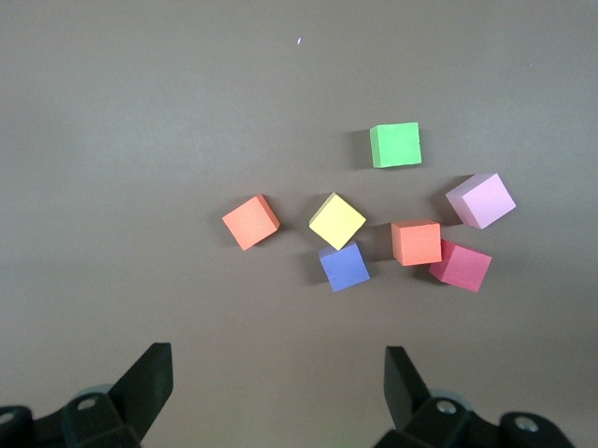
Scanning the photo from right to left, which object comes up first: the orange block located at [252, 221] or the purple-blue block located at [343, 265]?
the purple-blue block
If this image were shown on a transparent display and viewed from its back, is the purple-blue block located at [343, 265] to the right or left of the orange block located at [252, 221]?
left
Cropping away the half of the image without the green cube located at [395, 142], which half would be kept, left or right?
right
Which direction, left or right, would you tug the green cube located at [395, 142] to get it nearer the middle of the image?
left
